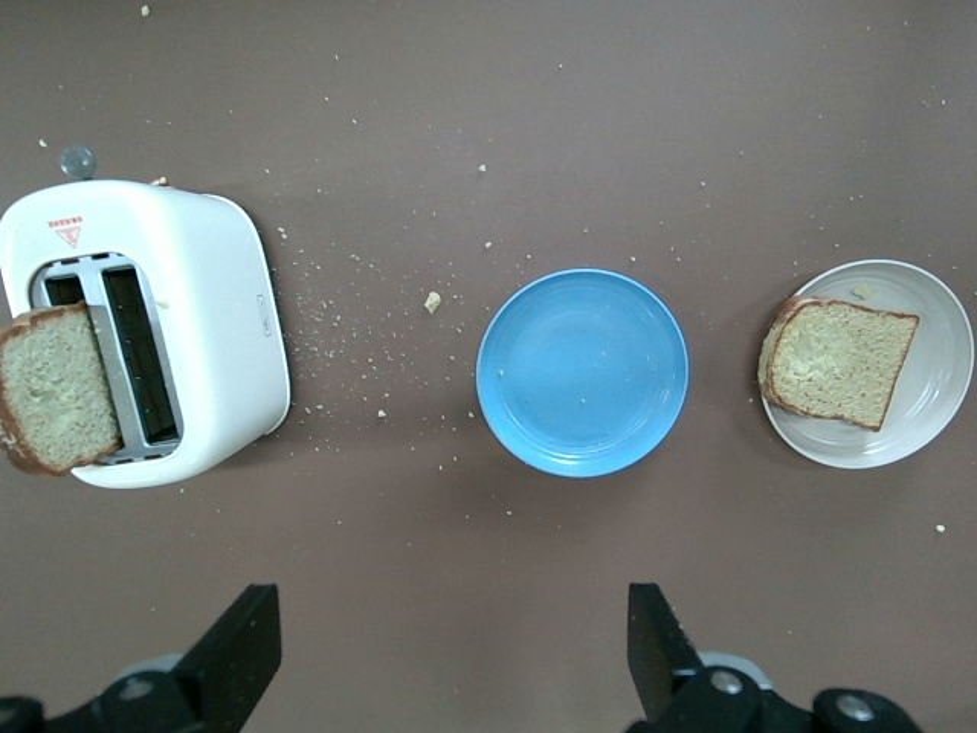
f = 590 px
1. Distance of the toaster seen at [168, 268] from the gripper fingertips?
0.351 metres
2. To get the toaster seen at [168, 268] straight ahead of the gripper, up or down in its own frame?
up
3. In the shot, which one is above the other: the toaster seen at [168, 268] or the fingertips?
the toaster seen at [168, 268]
